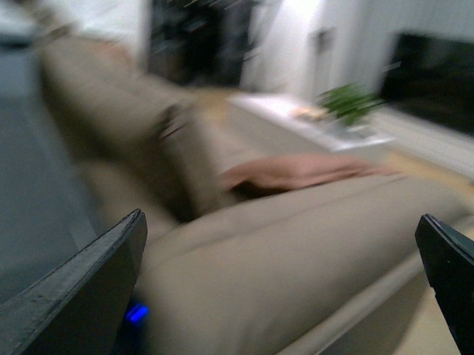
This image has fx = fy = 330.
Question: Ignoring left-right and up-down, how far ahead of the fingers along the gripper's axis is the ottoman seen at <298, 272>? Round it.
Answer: About 9 in.

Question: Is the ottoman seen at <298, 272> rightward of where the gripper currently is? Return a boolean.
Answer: True

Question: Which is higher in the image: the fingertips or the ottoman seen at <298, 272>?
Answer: The fingertips.

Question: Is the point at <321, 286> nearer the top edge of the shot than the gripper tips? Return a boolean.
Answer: False.

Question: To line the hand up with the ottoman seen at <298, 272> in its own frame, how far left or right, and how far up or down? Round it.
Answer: 2 in right; 11 in down.

